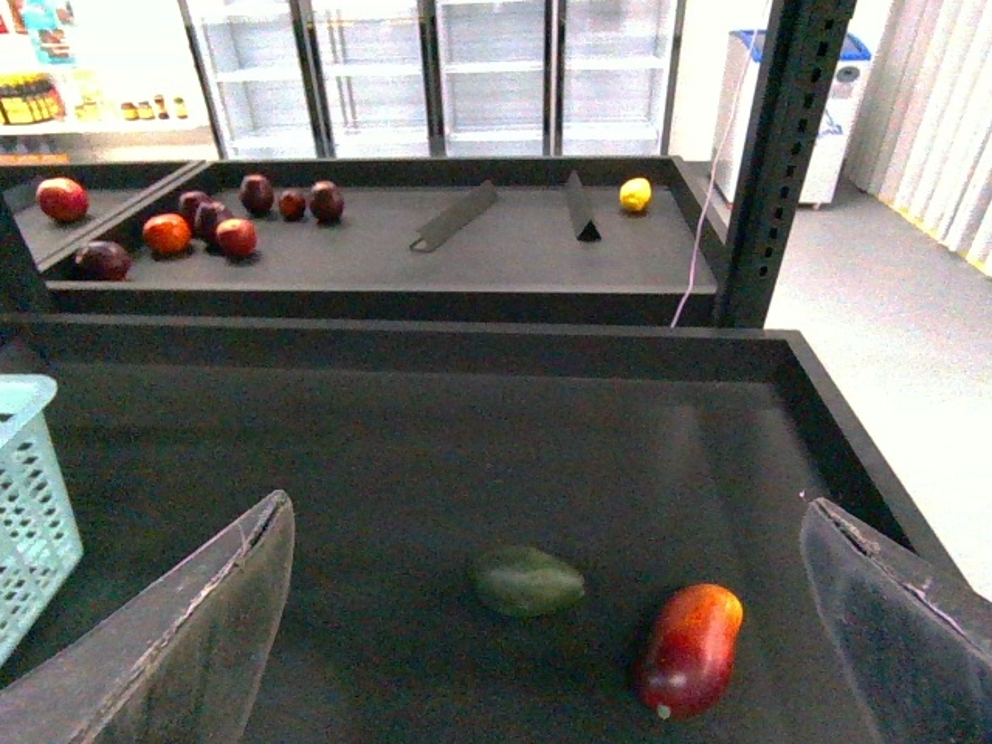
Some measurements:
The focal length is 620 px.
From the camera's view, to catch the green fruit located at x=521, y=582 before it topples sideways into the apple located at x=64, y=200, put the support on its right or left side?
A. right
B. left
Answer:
B
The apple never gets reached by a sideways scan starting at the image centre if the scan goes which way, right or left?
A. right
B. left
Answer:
A
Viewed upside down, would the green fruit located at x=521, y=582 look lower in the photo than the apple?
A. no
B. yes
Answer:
A
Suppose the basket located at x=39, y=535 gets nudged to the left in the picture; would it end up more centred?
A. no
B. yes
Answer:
A
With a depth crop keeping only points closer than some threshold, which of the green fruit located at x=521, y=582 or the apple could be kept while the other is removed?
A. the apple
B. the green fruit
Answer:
B
